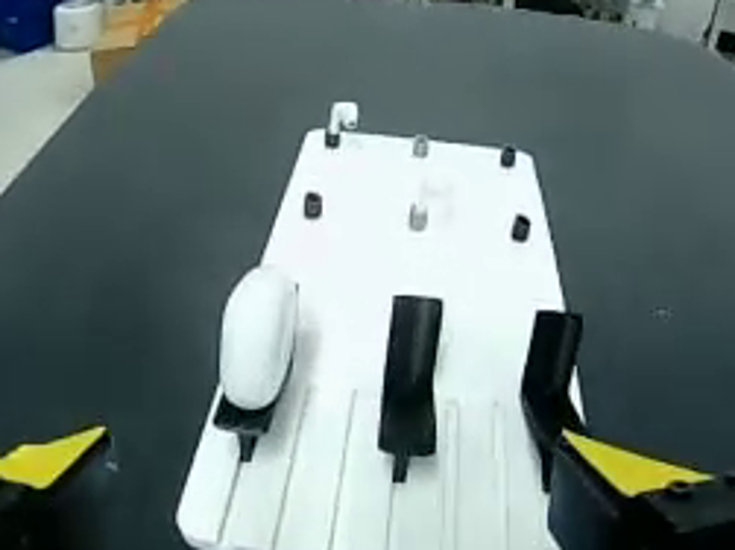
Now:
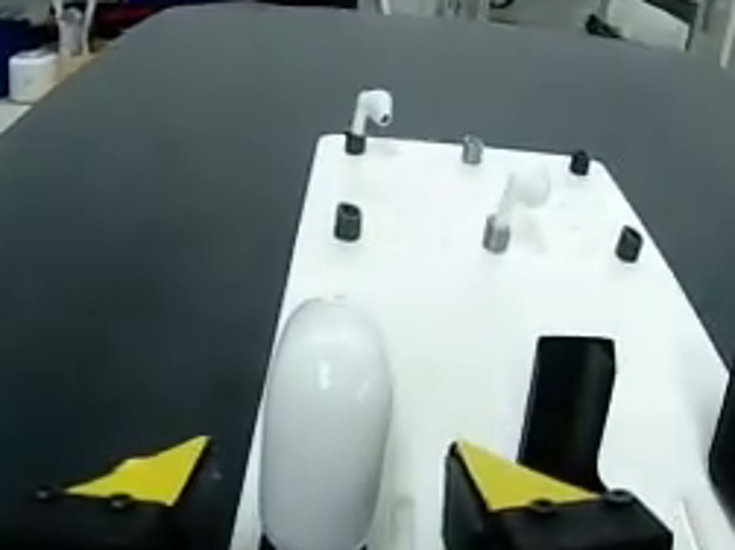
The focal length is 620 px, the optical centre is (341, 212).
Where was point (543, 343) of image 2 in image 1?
[396, 299]
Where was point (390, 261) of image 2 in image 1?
[338, 235]
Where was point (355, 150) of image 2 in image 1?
[332, 144]
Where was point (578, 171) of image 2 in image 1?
[506, 163]
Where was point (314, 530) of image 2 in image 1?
[244, 388]
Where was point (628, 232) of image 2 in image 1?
[520, 219]
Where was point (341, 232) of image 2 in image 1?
[307, 213]
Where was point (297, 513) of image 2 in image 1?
[236, 378]
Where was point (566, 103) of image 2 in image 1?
[527, 96]
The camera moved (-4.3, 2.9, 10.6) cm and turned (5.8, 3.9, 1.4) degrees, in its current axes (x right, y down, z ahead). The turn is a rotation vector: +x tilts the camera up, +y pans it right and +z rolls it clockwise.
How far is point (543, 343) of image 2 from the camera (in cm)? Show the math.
Match in image 1: (396, 299)
Lens distortion: too large to triangulate
Depth ≈ 14.3 cm
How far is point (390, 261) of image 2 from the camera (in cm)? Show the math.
Match in image 1: (338, 235)
Lens distortion: small
Corrected for the turn = (338, 235) rotated by (-5.8, -3.9, -1.4) degrees = (297, 299)
Disparity in x = 297 − 390 = -93 px
Pixels from centre = 297 − 341 = -44 px
Depth = (focal length × move right − pixels from centre × move ahead) ÷ disparity = (620 × (-4.3) − (-44) × 10.6) ÷ (-93) = (-2666 − (-466.4)) ÷ (-93) = -2199.6 ÷ (-93) = 23.7 cm
